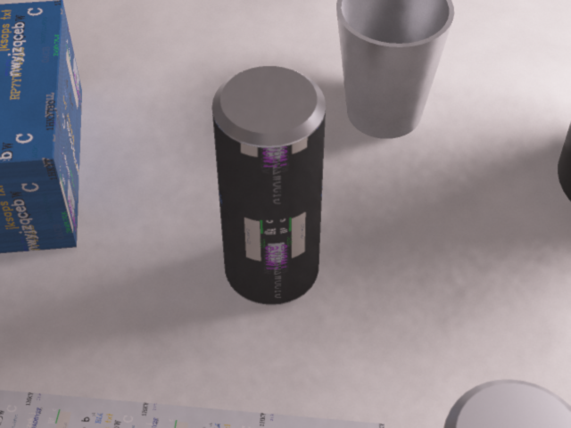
Of the cup @ (389, 69) and the can @ (269, 181), the one nearer the lens is the can.
As the crow flies, the can @ (269, 181) to the cup @ (389, 69) is 0.145 m.
The estimated depth of the point at (281, 214) from the camera is 0.492 m.
Relative to the camera, the point at (209, 160) sits at a depth of 0.626 m.
Out of the point at (3, 82) and the point at (316, 91), the one further from the camera is the point at (3, 82).
The distance of the point at (3, 82) from the point at (209, 160) is about 0.134 m.
